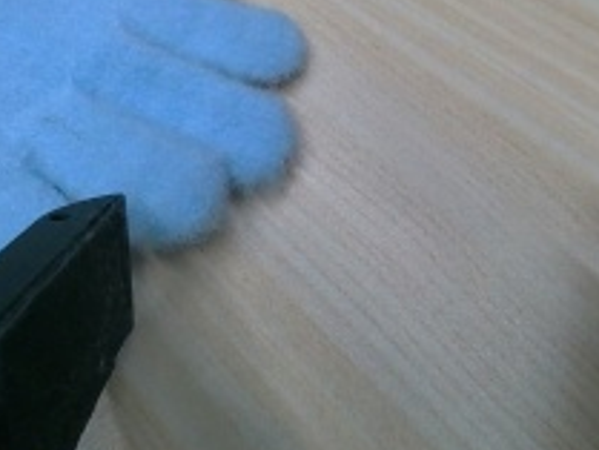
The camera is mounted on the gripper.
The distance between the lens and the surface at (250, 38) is 124mm.
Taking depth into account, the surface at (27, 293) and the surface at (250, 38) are 77mm apart.
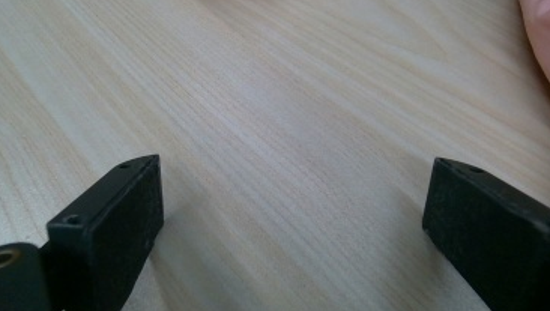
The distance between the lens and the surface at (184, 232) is 100mm.
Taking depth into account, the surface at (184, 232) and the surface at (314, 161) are 49mm apart.
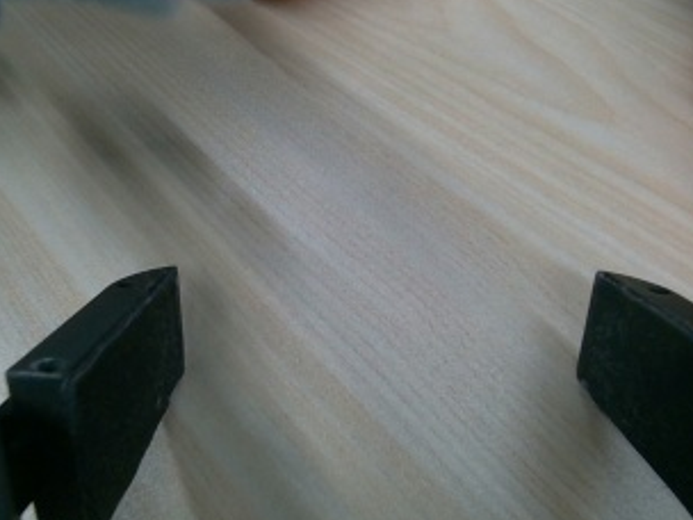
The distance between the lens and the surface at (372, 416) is 98mm.
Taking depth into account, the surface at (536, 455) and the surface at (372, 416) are 32mm apart.
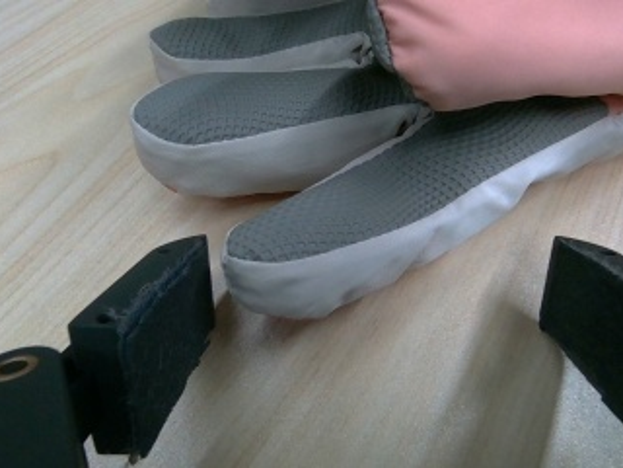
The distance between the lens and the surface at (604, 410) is 90mm.
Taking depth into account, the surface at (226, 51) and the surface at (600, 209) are 112mm apart.
